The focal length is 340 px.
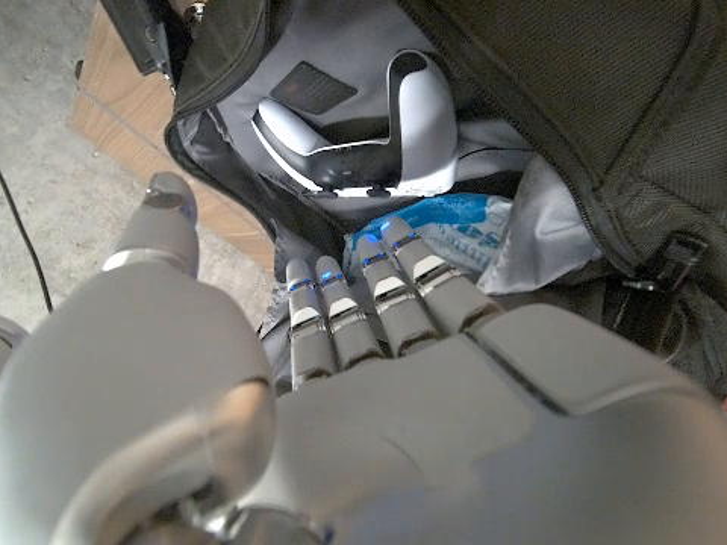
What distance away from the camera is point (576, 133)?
0.491ft

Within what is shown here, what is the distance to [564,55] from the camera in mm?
139

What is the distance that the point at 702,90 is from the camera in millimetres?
148

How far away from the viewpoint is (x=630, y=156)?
15.4 cm

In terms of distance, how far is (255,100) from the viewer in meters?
0.241

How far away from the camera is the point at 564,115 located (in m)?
0.147

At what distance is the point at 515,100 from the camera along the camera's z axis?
14.4 cm

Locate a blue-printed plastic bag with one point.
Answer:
(450, 235)

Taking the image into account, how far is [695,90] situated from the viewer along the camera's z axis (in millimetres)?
148

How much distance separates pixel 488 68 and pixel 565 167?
0.051 meters

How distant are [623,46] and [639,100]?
0.067 ft

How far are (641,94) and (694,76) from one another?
0.018 metres

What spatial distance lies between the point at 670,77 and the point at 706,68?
0.013 meters

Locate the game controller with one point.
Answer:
[352,164]

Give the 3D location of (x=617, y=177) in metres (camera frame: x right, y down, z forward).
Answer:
(0.104, -0.036, 0.157)

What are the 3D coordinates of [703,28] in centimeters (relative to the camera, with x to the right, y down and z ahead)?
(12.3, -8.3, 14.5)
